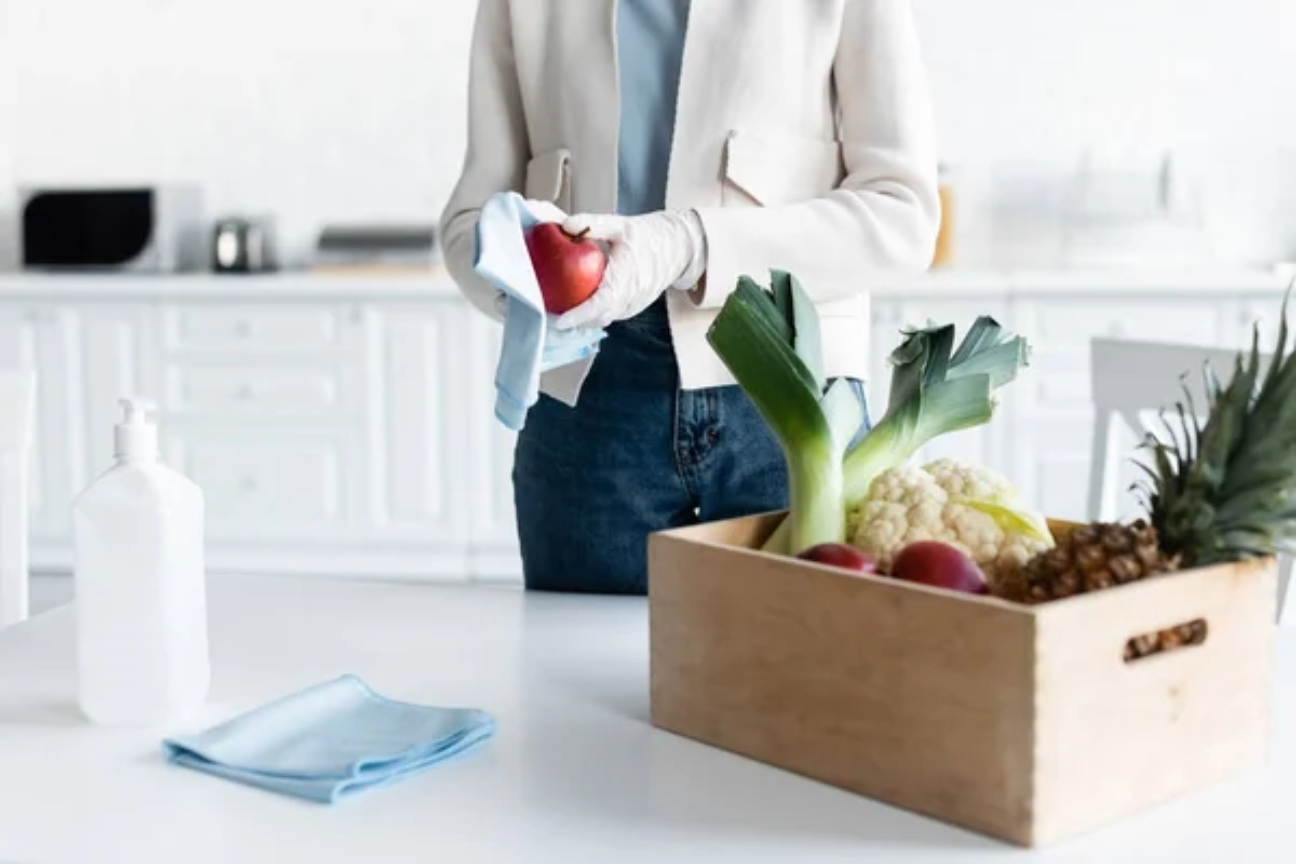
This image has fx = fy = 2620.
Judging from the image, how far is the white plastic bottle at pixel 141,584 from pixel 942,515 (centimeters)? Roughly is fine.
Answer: 60
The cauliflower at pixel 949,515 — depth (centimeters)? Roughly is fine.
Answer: 191
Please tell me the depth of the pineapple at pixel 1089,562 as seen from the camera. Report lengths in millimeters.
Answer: 1755
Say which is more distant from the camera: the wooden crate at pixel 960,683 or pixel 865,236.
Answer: pixel 865,236
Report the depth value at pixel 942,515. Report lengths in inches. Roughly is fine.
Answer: 75
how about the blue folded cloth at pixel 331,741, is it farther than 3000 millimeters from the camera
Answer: no
